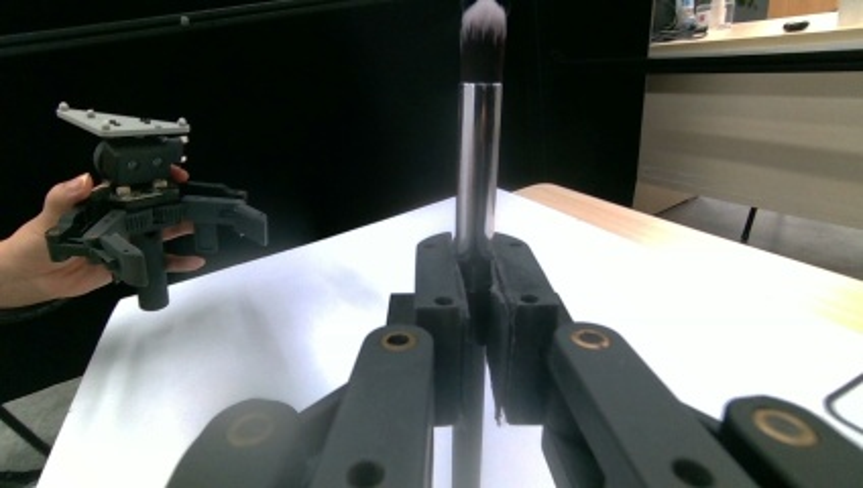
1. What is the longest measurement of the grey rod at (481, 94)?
34 mm
